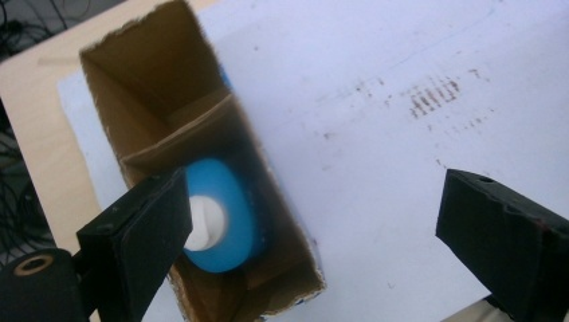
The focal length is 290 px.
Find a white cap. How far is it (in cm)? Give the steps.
Position in the image: (208, 213)
Edge pixels: (205, 250), (209, 198)
Apparent span = √((209 - 205)² + (250 - 198)²) = 52 px
Real span ≈ 3.0 cm
Depth = focal length · real span / apparent span = 290 · 3.0 / 52 = 16.7 cm
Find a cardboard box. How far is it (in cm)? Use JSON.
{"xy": [175, 118], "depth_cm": 37.5}
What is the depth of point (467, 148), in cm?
36.1
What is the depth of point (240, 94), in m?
0.387
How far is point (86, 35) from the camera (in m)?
0.426
